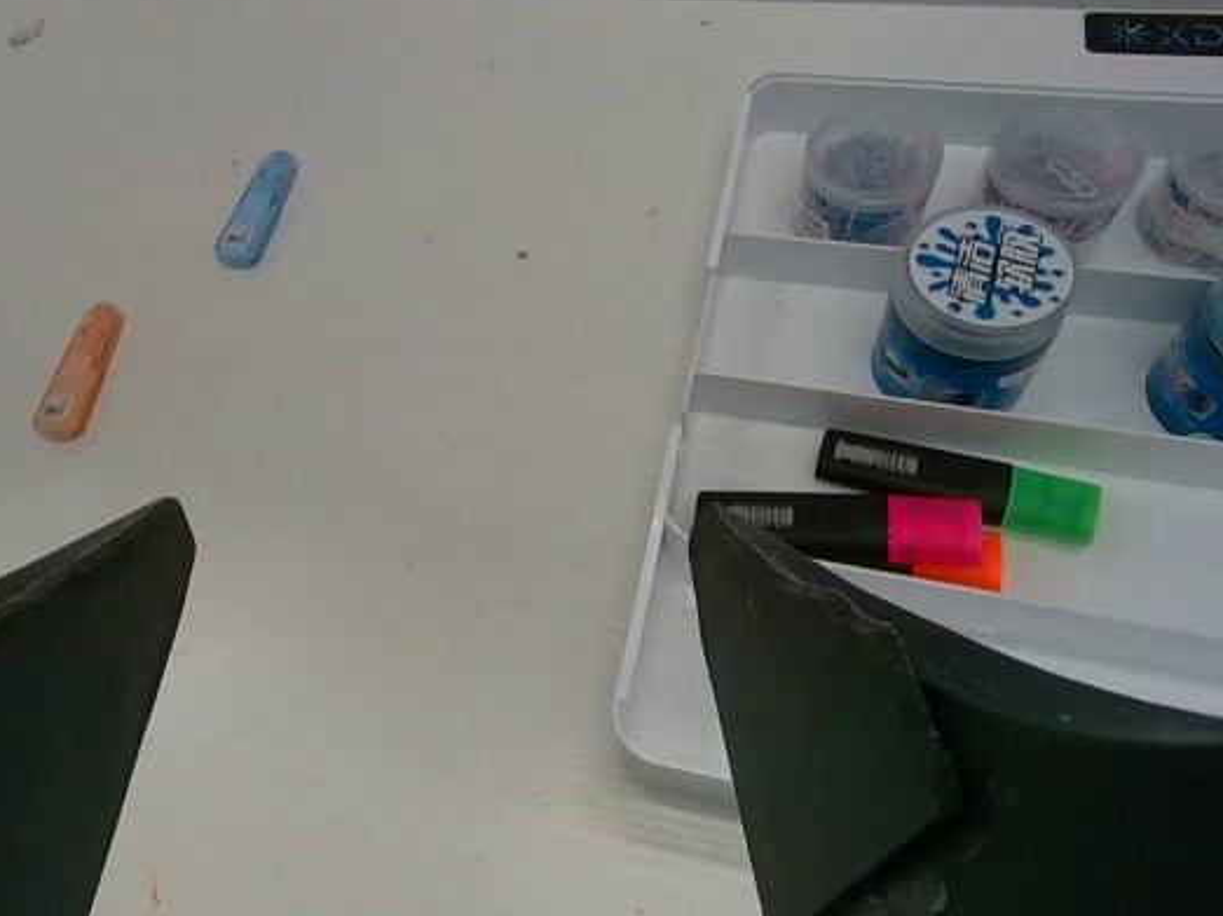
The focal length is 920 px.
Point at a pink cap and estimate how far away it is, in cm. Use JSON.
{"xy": [931, 530], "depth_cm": 34.1}
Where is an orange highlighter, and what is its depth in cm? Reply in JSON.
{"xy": [66, 406], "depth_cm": 48.4}
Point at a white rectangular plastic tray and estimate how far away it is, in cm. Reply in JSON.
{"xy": [1123, 612], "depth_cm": 34.6}
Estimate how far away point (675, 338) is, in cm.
45.1
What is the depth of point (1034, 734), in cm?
6.1
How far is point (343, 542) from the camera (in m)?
0.43
